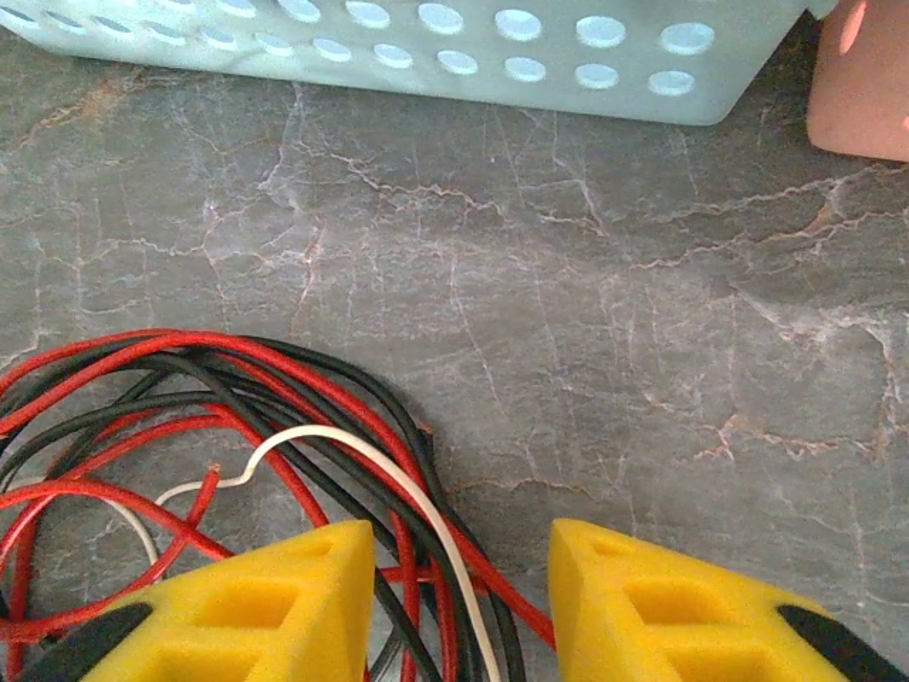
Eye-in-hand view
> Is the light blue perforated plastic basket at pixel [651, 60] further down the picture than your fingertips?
No.
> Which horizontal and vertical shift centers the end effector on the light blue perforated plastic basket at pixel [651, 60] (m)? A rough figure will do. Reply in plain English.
To line the gripper up with the light blue perforated plastic basket, it should move 0.03 meters right and 0.07 meters up.
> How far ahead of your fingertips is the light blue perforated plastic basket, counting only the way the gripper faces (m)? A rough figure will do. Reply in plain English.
Measured along the approach axis, the fingertips are short of the light blue perforated plastic basket by 0.04 meters.
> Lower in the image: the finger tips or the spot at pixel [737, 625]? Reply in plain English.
In the image, the spot at pixel [737, 625] appears lower than the finger tips.
